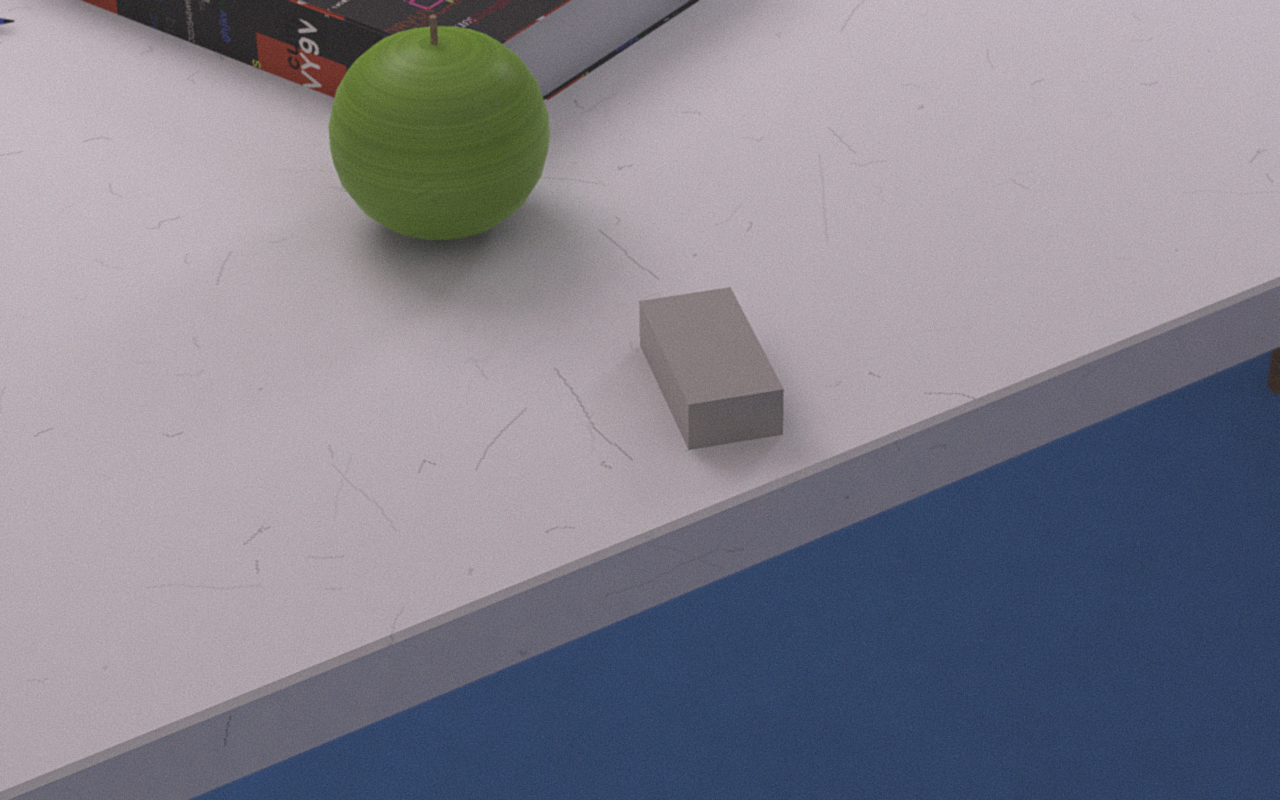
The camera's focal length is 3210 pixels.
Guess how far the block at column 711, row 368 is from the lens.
1.010 metres
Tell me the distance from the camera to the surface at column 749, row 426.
1.005 metres
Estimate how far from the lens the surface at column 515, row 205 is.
1.089 metres
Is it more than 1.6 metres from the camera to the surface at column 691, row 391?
no
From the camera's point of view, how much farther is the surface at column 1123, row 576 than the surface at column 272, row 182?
1.319 metres
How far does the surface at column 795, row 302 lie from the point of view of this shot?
1.072 metres
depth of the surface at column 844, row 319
1.063 metres
